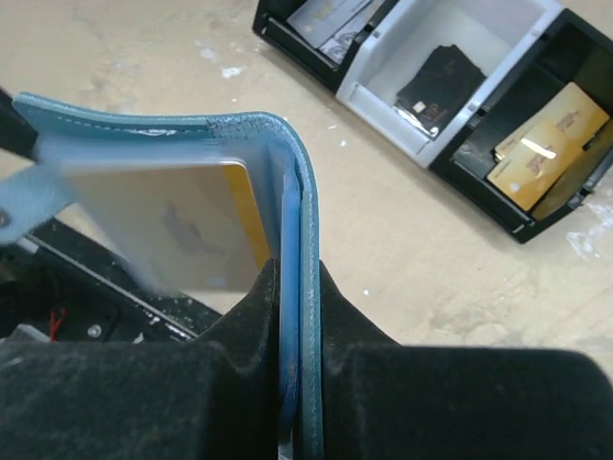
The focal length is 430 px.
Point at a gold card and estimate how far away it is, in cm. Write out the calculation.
Location: (543, 154)
Edges: (514, 145), (553, 180)
Span in pixels = √((553 − 514)² + (180 − 145)²) = 52 px
Physical span ≈ 5.4 cm
Depth = focal length × physical span ÷ span in pixels = 430 × 5.4 ÷ 52 = 44.7 cm
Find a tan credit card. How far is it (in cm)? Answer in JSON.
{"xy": [572, 112], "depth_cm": 44.3}
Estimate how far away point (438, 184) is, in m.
0.464
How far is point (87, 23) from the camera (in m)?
0.528
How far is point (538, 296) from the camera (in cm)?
44.4
